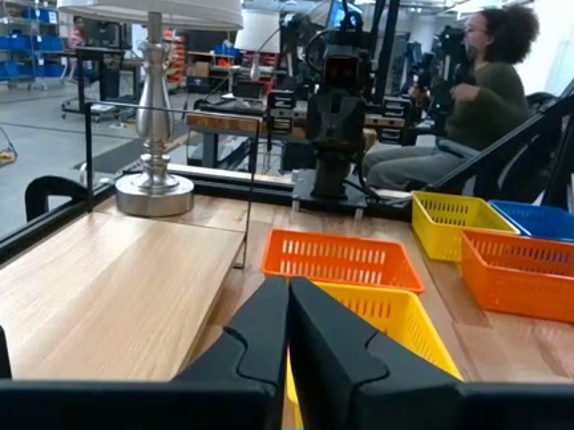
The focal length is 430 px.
The point at (423, 242) vs the point at (241, 77), which is nearer the lens?
Pretty sure it's the point at (423, 242).

What is the depth value of the point at (473, 218)?
Depth: 0.707 metres.

Compute the depth of the point at (221, 258) in camera coordinates.
Looks like 0.489 metres.

Which sits in front relative to the camera, the point at (286, 402) or the point at (249, 47)?
The point at (286, 402) is closer to the camera.

